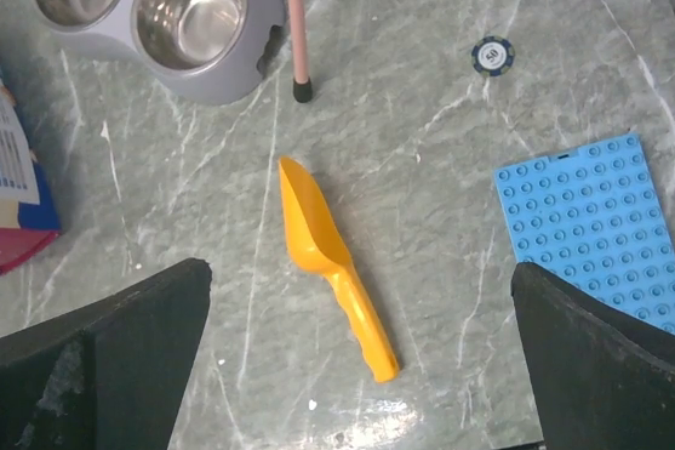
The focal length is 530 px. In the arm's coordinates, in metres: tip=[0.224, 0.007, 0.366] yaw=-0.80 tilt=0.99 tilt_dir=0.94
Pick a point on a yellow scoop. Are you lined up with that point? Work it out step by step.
Yellow scoop: at (316, 246)
Spot straight below the gripper: (470, 259)
Offset right in the picture ≈ -0.130 m
Offset up in the picture ≈ 0.011 m
Picture right, in the arm's axes = (cos(yaw), sin(yaw)) = (cos(-0.80), sin(-0.80)) = (0.697, -0.717)
Picture up, in the arm's axes = (-sin(yaw), cos(yaw)) = (0.717, 0.697)
Move = offset right × picture right + offset up × picture up = -0.130 × (0.697, -0.717) + 0.011 × (0.717, 0.697) = (-0.083, 0.101) m
New position = tip + move = (0.224, 0.007) + (-0.083, 0.101) = (0.141, 0.108) m
Length of the move = √((-0.083)² + 0.101²) = 0.131 m
Lined up (within 0.02 m)? 0.131 ≥ 0.02, so no
